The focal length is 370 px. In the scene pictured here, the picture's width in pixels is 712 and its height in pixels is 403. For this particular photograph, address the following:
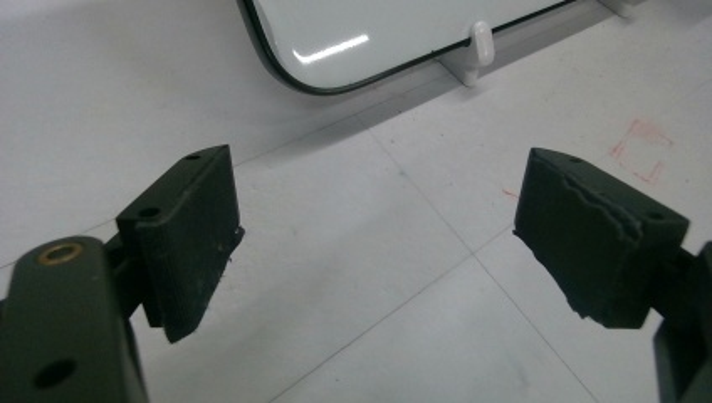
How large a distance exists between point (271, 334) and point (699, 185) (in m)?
0.242

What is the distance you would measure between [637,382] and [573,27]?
239 millimetres

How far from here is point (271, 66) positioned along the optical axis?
0.494 ft

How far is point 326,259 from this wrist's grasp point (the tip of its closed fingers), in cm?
5.7

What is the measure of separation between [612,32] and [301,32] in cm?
25.1

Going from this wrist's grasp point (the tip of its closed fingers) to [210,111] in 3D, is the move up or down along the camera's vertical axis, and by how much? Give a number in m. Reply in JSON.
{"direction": "up", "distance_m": 0.041}

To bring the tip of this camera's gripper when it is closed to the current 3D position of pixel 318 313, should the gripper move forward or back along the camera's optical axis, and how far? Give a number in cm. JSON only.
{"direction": "forward", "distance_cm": 3.4}

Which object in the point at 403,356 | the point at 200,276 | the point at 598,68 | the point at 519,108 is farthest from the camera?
the point at 598,68

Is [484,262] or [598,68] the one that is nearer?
[484,262]

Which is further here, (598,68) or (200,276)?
(598,68)

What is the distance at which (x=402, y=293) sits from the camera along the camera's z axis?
150mm

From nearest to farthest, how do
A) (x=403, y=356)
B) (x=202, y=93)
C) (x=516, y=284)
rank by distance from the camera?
(x=403, y=356) < (x=516, y=284) < (x=202, y=93)

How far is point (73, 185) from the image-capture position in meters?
0.154

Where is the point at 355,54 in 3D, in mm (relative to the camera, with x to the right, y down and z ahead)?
(0, -67, 164)

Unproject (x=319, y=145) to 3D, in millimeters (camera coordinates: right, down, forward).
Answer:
(-18, -28, 183)

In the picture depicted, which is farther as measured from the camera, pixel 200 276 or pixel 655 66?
pixel 655 66

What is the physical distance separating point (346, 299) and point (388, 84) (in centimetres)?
12.7

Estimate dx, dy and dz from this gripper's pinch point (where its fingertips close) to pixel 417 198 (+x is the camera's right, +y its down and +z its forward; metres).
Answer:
(0.024, 0.003, 0.067)

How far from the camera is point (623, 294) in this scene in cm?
7.2

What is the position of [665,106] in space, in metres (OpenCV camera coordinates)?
(0.201, -0.062, 0.235)

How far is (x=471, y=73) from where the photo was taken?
0.691 ft

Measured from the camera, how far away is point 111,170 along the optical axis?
161mm

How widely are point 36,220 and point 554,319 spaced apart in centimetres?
21.7

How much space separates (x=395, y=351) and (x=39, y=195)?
15.9cm

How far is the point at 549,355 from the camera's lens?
145 millimetres

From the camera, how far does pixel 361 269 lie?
15.3 cm

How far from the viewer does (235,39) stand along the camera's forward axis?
21.3 cm
